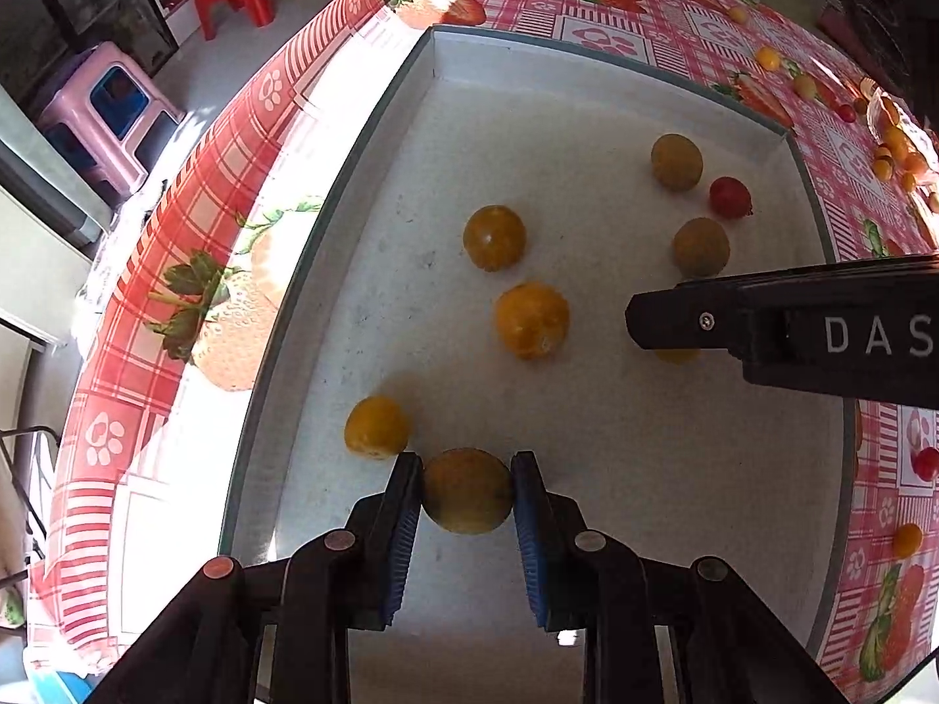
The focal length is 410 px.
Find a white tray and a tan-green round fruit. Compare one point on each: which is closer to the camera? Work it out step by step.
White tray: pixel (691, 461), depth ~ 13.1 cm
Tan-green round fruit: pixel (468, 496), depth ~ 10.5 cm
Depths: 10.5 < 13.1
Answer: tan-green round fruit
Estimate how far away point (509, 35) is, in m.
0.158
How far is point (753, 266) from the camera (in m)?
0.156
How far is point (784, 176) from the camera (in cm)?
15.7
